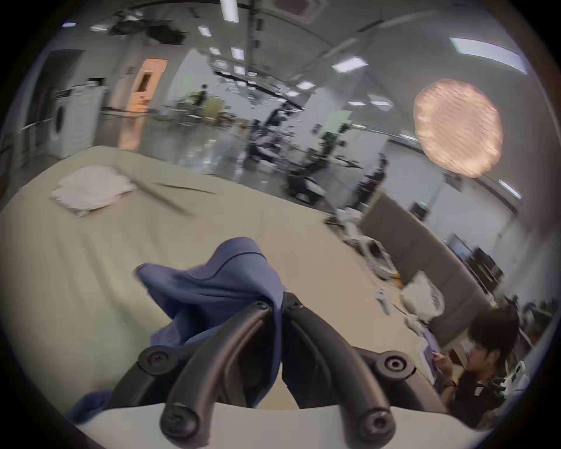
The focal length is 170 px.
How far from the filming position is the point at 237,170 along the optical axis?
2.653 metres

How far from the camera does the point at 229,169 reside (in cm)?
249.9

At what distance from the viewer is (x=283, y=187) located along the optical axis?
9.857 ft

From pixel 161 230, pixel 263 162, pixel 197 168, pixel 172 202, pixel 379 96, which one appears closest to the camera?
pixel 161 230

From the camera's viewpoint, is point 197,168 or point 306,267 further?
point 197,168

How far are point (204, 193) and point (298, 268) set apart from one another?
0.484 meters

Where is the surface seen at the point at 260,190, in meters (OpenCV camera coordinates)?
(-0.297, -0.509, 2.361)

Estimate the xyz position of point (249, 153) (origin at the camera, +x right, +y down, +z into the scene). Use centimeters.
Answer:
(-74.3, -168.9, 363.5)

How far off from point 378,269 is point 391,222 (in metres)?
0.445

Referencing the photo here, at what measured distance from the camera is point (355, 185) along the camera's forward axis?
105.71 inches

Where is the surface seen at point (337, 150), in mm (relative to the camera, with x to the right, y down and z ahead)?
(894, -1180, 2348)

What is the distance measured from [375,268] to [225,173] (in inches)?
88.99

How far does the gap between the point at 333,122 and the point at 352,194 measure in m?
2.149

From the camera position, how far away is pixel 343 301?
0.499m

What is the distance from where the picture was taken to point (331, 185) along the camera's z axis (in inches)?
135.08

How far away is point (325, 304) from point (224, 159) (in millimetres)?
3068

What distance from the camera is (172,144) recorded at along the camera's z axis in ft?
7.791

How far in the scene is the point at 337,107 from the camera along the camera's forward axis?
4.807m

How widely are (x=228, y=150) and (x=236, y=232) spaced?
3.726 metres

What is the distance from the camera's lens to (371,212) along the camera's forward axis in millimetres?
1162

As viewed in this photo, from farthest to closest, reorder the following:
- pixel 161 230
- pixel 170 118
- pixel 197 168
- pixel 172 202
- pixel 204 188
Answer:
pixel 170 118, pixel 197 168, pixel 204 188, pixel 172 202, pixel 161 230

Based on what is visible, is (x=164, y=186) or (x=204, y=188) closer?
(x=164, y=186)

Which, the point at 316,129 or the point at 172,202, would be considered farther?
the point at 316,129
